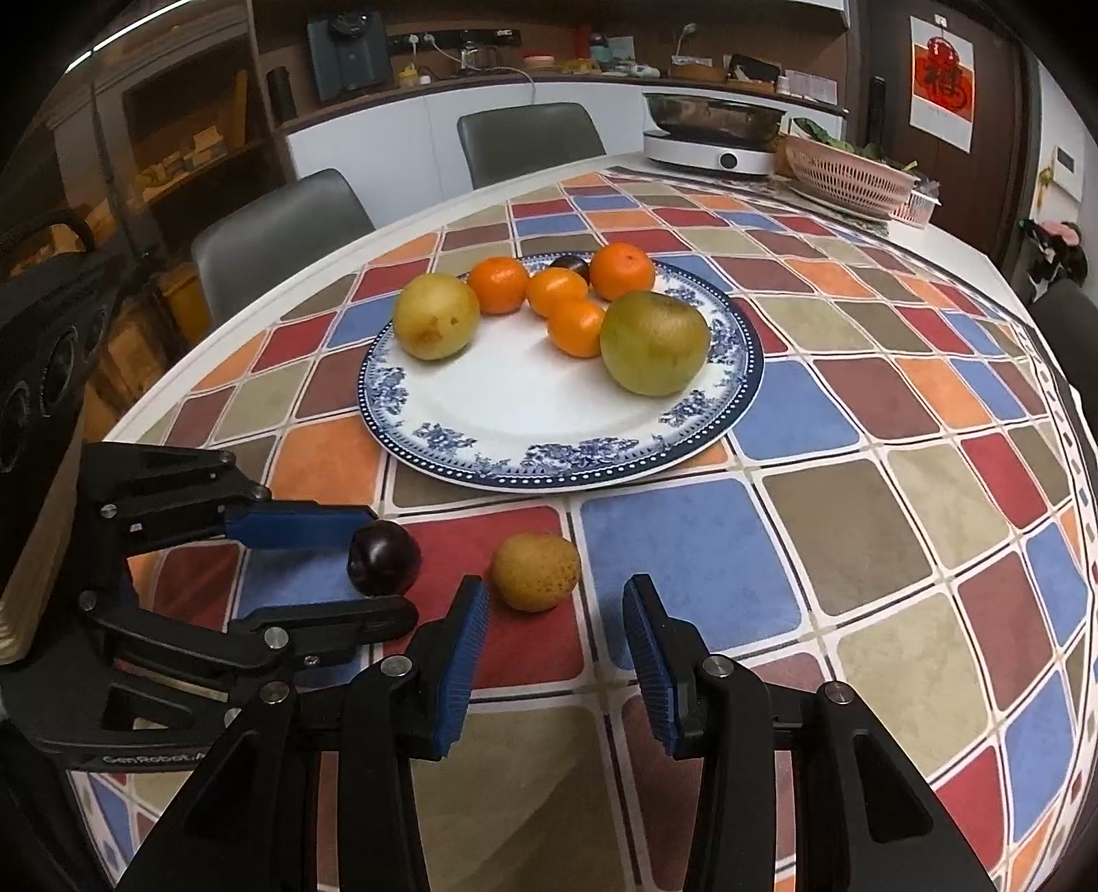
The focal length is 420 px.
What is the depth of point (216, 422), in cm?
22.8
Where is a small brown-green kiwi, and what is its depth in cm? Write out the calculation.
Location: (535, 568)
Edges: (491, 572), (579, 572)
Span in the image = 579 − 491 = 88 px
Actual span ≈ 2.7 cm
Distance from the camera = focal length × actual span ÷ span in the image = 420 × 2.7 ÷ 88 = 12.9 cm
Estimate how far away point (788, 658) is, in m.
0.11
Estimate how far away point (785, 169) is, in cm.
54.0
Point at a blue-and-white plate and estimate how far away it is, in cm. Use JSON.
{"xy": [508, 416], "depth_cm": 19.1}
